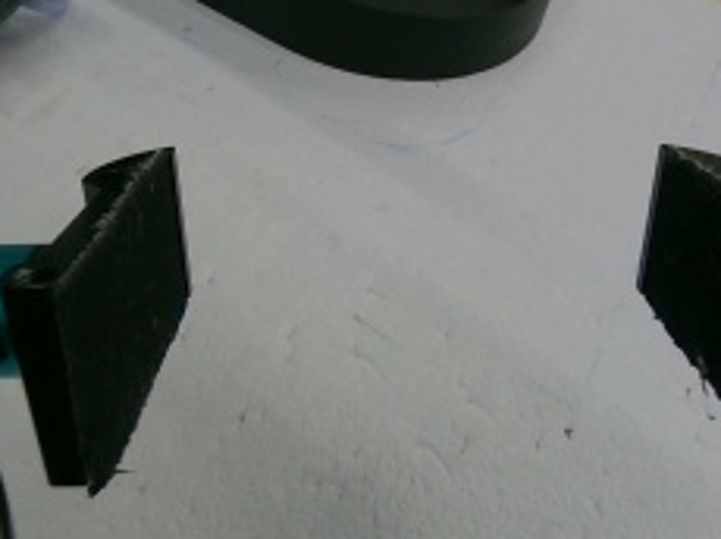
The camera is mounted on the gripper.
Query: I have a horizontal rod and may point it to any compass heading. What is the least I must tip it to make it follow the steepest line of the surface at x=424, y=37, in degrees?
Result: 90
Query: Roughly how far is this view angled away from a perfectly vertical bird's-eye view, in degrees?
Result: 35
